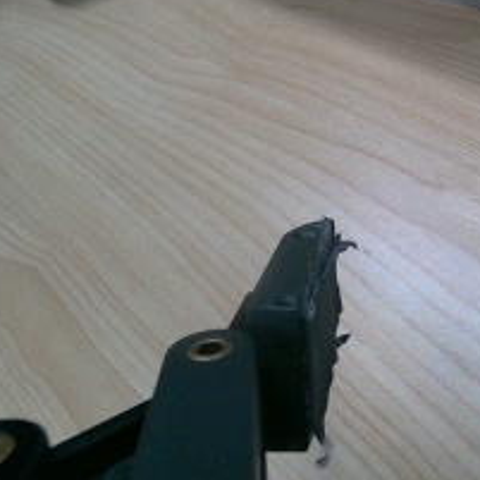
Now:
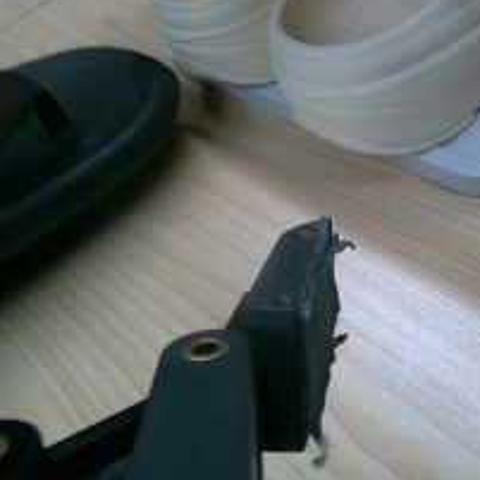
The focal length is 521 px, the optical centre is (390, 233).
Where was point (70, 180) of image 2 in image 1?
moved
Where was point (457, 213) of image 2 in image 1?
out of view
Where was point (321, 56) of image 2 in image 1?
out of view
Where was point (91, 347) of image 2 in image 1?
[201, 206]
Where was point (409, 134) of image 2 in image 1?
out of view
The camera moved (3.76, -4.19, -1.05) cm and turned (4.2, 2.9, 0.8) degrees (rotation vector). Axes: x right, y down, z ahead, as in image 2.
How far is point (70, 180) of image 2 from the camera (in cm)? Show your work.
Same point in image 1: it moved, so can't triangulate
Depth ≈ 22.2 cm
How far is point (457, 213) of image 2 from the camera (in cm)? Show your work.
Same point in image 1: out of view, so can't triangulate
Depth ≈ 20.9 cm
